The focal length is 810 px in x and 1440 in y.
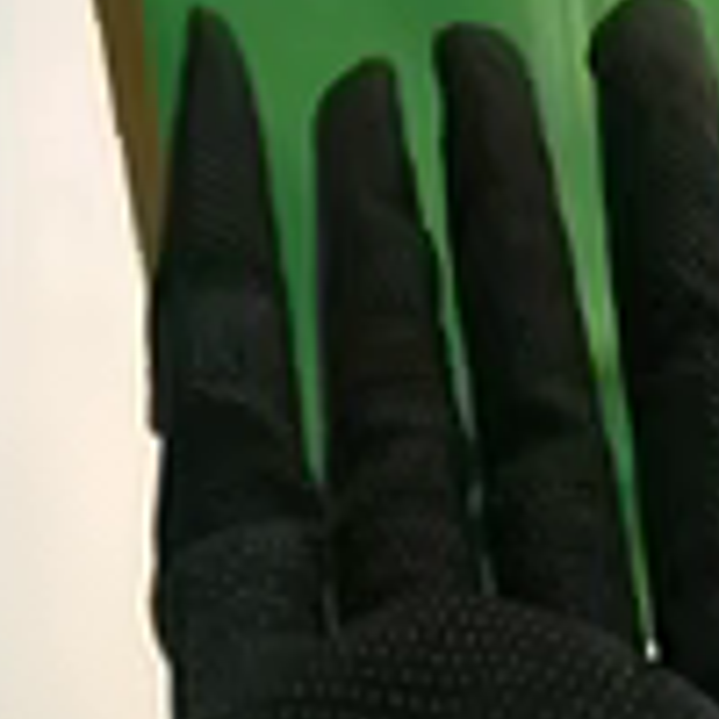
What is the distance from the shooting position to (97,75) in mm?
414

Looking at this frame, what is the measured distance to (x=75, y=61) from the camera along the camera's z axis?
39.3 cm

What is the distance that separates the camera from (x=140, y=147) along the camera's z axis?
0.456 metres

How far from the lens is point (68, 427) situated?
0.352m

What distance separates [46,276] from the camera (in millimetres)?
348

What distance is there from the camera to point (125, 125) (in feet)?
1.446
